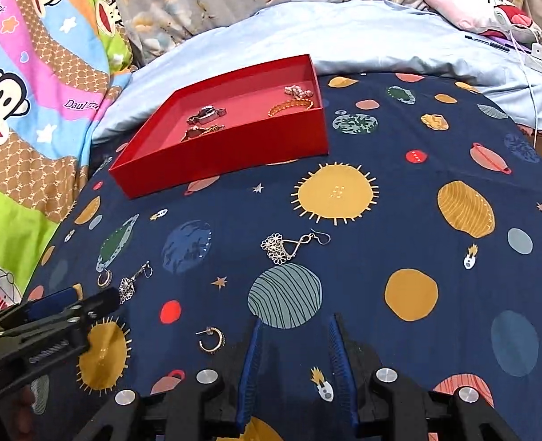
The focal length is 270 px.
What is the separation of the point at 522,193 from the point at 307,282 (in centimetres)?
21.2

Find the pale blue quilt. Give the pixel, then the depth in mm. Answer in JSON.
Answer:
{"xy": [338, 41], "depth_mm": 491}

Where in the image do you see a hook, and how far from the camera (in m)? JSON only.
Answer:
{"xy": [326, 238], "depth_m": 0.193}

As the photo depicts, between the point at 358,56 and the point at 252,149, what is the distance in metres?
0.295

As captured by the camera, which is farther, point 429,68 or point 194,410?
point 429,68

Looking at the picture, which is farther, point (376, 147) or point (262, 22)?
point (262, 22)

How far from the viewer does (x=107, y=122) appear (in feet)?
1.657

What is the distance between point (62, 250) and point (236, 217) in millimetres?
269

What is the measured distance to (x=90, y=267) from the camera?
0.825 ft

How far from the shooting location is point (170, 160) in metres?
0.267

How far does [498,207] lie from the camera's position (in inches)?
6.62

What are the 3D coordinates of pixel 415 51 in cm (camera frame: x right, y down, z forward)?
(24.5, -31.5, 37.9)

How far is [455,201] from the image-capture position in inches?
7.22

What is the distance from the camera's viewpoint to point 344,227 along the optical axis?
0.637 feet

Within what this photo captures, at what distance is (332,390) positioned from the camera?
12.3cm

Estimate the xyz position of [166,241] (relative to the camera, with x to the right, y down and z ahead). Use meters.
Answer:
(-0.095, 0.017, 0.239)

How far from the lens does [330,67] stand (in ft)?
1.309

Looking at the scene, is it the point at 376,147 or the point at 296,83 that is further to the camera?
the point at 296,83

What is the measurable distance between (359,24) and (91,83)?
2.600 ft
